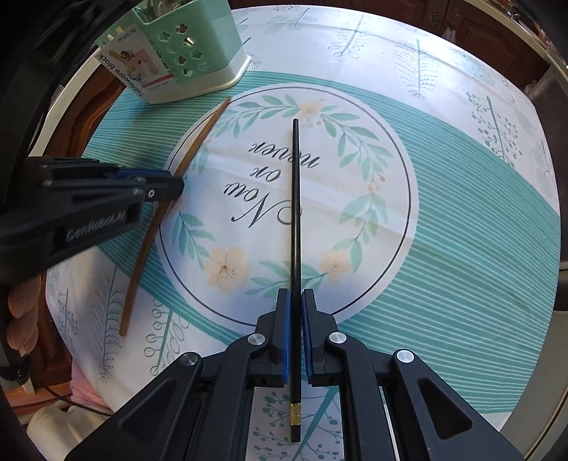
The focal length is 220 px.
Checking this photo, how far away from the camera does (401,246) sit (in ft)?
0.76

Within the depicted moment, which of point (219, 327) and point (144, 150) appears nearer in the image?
point (219, 327)

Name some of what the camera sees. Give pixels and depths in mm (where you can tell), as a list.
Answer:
- teal-striped tablecloth [462,213]: 229 mm
- black chopstick [295,213]

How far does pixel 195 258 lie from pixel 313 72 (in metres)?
0.36

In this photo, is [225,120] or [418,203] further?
[225,120]

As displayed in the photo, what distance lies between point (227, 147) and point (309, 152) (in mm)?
119

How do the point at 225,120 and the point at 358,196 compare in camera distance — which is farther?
the point at 225,120

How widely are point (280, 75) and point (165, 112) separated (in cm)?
23.7

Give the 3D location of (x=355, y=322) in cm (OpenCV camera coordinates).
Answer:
(6.9, 8.9, 22.5)

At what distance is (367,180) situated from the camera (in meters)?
0.25

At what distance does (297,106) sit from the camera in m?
0.28

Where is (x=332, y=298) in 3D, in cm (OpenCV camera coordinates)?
(4.3, 6.2, 23.2)

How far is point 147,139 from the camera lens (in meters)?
0.32

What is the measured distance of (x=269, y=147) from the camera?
0.27 metres

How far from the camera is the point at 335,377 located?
0.197 ft

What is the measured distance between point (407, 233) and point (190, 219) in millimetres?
276

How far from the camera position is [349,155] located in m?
0.26

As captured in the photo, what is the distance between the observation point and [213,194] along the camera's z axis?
271 mm
